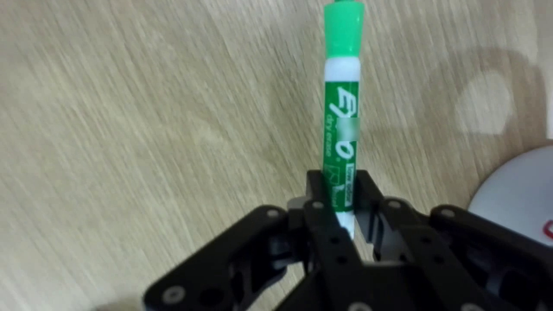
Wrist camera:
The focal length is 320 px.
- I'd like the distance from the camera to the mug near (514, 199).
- Estimated at 16.9 centimetres.
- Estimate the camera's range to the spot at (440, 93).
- Roughly 17.8 centimetres from the viewpoint.
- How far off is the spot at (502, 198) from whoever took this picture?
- Roughly 17.6 centimetres.
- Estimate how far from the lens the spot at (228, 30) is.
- The depth is 16.5 centimetres.
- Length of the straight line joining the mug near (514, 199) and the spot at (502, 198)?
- I'd say 0.7 centimetres.
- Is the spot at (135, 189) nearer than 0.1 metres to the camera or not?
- No
